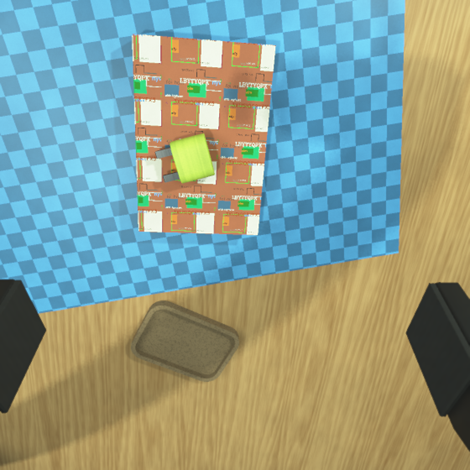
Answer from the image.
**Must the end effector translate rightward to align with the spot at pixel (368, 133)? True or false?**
true

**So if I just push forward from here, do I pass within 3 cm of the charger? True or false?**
false

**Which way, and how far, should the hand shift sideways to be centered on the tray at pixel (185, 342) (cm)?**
5.8 cm left

